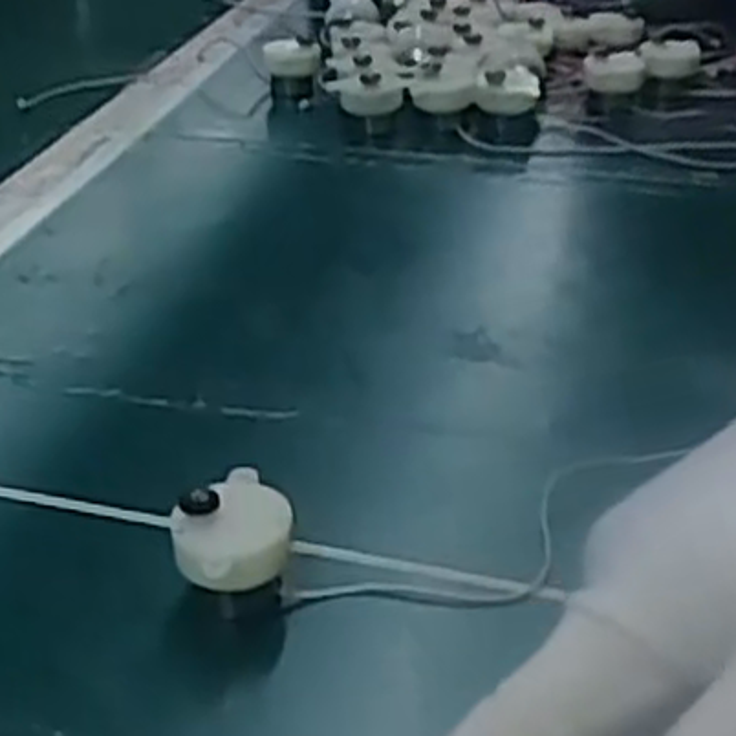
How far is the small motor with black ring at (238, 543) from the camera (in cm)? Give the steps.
Edges: (231, 469), (231, 619)
Physical span ≈ 4.0 cm
Span in the image = 619 − 469 = 150 px
Focal length ≈ 1310 px
Depth = focal length × physical span ÷ span in the image = 1310 × 4.0 ÷ 150 = 34.9 cm
